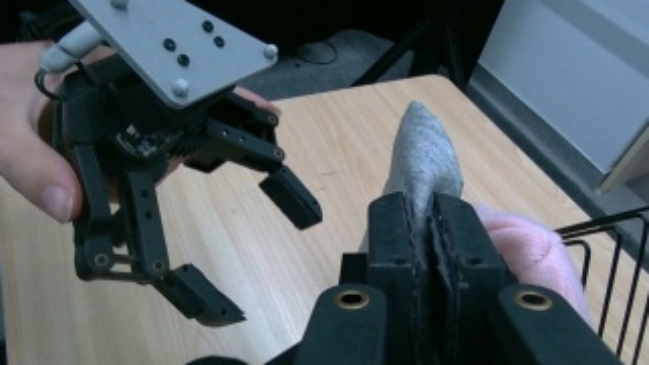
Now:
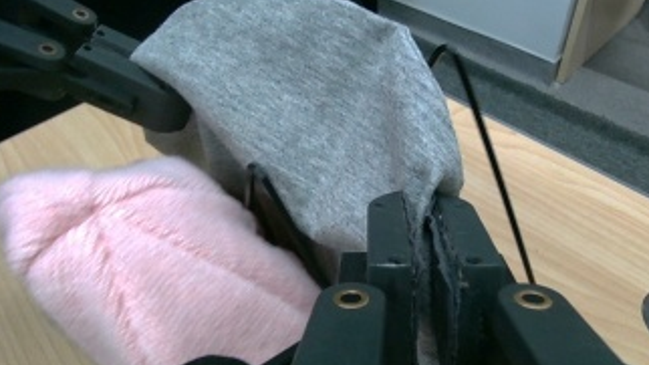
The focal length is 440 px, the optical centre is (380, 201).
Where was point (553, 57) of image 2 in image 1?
[604, 168]
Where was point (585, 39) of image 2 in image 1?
[636, 163]
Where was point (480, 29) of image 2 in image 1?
[550, 121]
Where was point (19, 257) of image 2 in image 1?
[531, 257]
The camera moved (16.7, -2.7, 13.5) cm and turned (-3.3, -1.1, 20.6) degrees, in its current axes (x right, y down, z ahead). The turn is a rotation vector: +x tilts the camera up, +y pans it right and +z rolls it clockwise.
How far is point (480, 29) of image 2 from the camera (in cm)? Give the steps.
Same point in image 1: (550, 121)
Lens distortion: small
Corrected for the turn = (550, 121) rotated by (3.3, 1.1, -20.6) degrees = (518, 37)
Shift in x = 518 - 480 = 38 px
Pixels from centre = 518 - 380 = 138 px
Depth = (focal length * move right - pixels from centre * move ahead) / shift = (440 * 16.7 - 138 * 13.5) / 38 = (7348 - 1863) / 38 = 5485 / 38 = 144.3 cm
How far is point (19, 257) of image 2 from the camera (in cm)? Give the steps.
Same point in image 1: (531, 257)
Lens distortion: small
Corrected for the turn = (531, 257) rotated by (3.3, 1.1, -20.6) degrees = (546, 174)
Shift in x = 546 - 19 = 527 px
Pixels from centre = 546 - 380 = 166 px
Depth = (focal length * move right - pixels from centre * move ahead) / shift = (440 * 16.7 - 166 * 13.5) / 527 = (7348 - 2241) / 527 = 5107 / 527 = 9.7 cm
